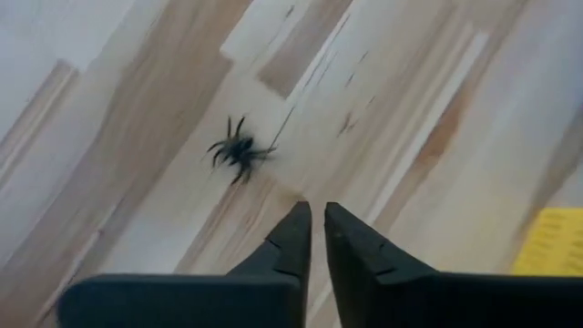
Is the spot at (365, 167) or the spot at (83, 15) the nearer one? spot at (83, 15)
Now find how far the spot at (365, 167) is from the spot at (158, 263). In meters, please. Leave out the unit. 0.130
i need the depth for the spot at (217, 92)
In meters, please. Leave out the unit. 0.156
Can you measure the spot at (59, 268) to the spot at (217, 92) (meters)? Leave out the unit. 0.120
